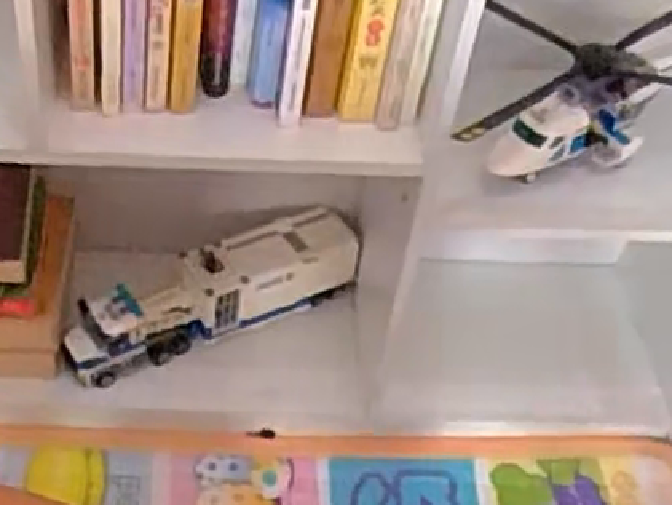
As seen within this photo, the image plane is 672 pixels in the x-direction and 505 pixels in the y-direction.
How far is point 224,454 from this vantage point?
3.366ft

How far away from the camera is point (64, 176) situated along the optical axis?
1065 mm

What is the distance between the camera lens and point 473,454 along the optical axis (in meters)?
1.06

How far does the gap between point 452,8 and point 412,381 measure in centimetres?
40.8

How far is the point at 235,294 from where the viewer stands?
1028mm

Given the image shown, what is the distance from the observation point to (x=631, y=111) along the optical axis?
34.21 inches

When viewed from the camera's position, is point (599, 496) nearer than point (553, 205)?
No

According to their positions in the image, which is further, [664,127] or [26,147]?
[664,127]

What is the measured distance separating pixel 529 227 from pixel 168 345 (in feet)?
1.23

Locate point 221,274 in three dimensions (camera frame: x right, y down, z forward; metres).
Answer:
(-0.114, 0.022, 1.023)

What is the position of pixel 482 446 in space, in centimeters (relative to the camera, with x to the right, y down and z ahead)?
(14.6, 19.6, 106.2)

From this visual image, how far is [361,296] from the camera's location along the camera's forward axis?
1.12 meters

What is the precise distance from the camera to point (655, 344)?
3.636 feet

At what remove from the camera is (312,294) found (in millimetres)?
1085

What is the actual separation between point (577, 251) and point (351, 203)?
0.868ft

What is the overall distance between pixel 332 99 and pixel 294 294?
0.30 meters

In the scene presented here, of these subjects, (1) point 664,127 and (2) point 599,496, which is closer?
(1) point 664,127

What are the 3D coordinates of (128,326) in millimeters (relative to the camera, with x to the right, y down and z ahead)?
(-199, 71, 979)

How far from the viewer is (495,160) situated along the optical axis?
864 millimetres

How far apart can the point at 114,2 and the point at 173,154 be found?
4.75 inches

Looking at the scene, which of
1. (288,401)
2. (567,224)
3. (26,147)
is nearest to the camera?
(26,147)

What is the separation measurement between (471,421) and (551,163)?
11.68 inches

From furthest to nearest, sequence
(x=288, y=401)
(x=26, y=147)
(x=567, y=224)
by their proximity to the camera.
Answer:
(x=288, y=401), (x=567, y=224), (x=26, y=147)
